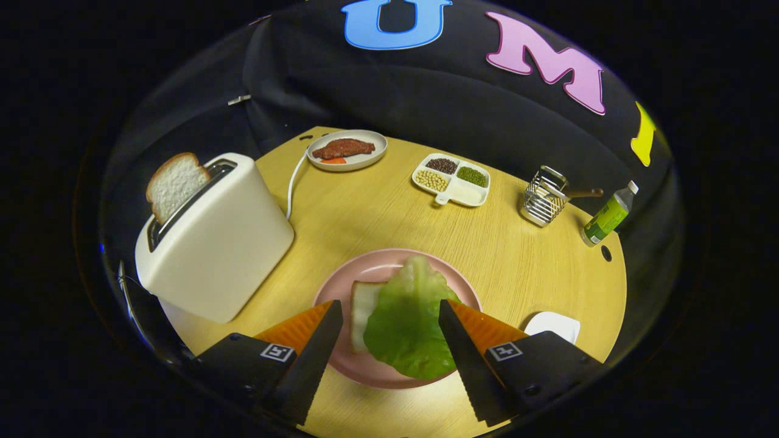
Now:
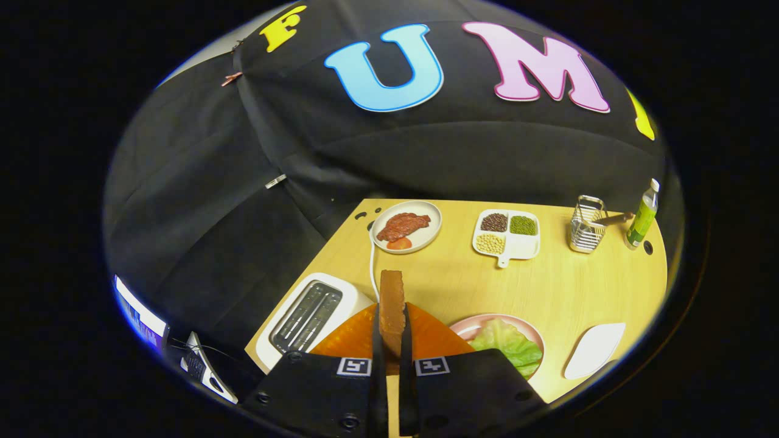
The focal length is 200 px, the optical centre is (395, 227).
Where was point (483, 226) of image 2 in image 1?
[429, 165]
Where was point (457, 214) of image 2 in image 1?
[405, 150]
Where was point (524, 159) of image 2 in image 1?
[493, 119]
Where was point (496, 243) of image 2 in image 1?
[438, 181]
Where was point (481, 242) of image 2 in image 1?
[421, 176]
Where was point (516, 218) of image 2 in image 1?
[466, 169]
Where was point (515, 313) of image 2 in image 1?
[445, 257]
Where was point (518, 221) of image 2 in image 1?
[468, 171]
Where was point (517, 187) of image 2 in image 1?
[476, 144]
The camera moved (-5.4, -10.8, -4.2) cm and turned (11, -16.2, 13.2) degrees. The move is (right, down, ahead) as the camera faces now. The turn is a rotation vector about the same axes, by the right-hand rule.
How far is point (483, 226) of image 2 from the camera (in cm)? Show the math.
Match in image 1: (429, 165)
Lens distortion: too large to triangulate
Depth by eye ≈ 49.1 cm
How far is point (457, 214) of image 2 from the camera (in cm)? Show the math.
Match in image 1: (405, 150)
Lens distortion: too large to triangulate
Depth by eye ≈ 59.0 cm
